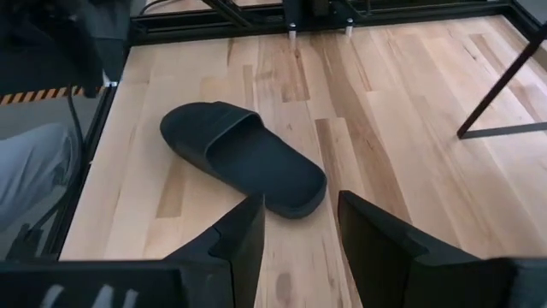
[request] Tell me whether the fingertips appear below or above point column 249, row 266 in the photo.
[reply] Above
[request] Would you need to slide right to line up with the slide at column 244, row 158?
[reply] Nope
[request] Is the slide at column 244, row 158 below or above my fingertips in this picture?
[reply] Above
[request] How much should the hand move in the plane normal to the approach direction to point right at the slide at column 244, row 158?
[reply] Left by 54 millimeters, down by 68 millimeters
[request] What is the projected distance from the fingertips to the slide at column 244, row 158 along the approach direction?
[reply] 220 millimeters
